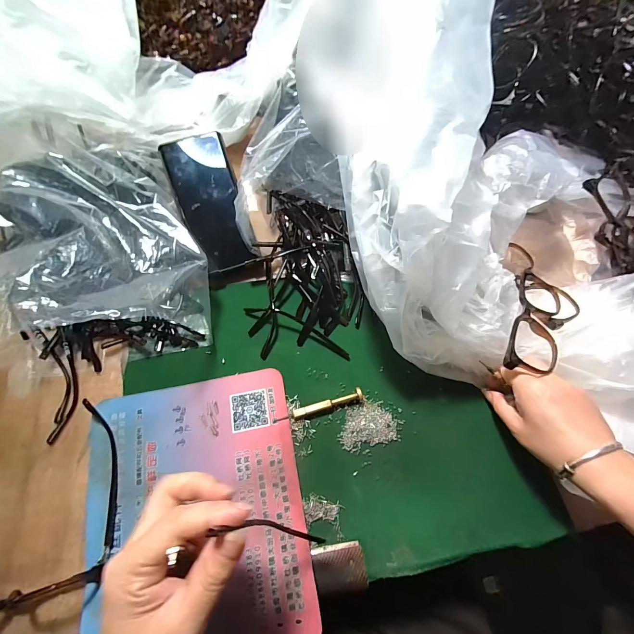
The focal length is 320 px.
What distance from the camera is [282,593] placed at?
27.3cm

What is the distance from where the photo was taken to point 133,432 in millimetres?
325

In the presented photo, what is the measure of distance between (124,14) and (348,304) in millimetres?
402

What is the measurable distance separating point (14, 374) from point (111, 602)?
0.992 feet

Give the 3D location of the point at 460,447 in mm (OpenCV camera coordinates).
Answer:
(147, 133, 325)

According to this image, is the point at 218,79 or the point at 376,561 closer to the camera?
the point at 376,561

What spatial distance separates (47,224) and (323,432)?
13.06 inches

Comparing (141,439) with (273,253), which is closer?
(141,439)

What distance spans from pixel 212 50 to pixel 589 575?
60.71 inches

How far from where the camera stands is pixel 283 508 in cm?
30.0

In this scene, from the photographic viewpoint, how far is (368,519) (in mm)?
300

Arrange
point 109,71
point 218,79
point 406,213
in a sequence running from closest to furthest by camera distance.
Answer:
1. point 406,213
2. point 109,71
3. point 218,79

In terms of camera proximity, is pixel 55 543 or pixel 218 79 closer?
pixel 55 543

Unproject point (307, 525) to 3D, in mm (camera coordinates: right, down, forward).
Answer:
(-9, 194, 295)

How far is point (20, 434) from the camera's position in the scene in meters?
0.327

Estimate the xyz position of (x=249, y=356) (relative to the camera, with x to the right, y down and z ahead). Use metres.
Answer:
(-0.077, 0.045, 0.360)

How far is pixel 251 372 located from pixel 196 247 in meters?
0.148

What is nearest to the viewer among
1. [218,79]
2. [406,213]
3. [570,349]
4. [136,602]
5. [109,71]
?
[136,602]

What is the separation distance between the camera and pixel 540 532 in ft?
0.965

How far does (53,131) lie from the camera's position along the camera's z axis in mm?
374

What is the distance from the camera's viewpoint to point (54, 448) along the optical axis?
1.057ft

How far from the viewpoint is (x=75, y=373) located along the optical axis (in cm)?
34.8

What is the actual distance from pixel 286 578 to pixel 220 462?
11.5cm
